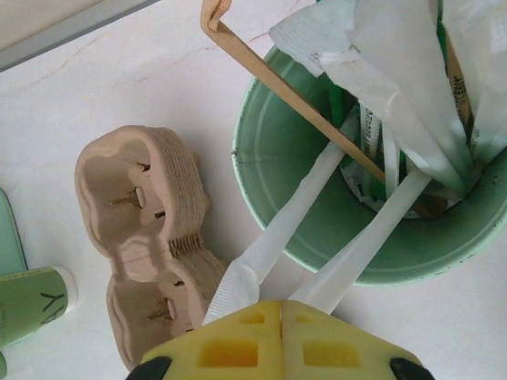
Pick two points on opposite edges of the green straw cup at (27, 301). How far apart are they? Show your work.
Actual size ≈ 6.7 cm
Edges: (22, 272), (33, 330)
Apparent size = √((33 − 22)² + (330 − 272)²) = 59 px
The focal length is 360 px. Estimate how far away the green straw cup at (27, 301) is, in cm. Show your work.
Distance = focal length × actual size / apparent size = 360 × 6.7 / 59 = 40.9 cm
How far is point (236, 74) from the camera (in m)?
0.323
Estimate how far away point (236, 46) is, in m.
0.120
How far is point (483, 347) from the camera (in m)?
0.254
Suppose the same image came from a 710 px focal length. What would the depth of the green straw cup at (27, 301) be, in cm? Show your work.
Distance = focal length × actual size / apparent size = 710 × 6.7 / 59 = 80.6 cm
